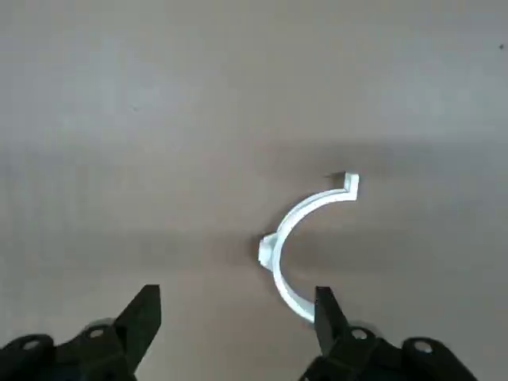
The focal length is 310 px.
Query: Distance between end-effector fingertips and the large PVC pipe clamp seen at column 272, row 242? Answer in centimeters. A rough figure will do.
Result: 11
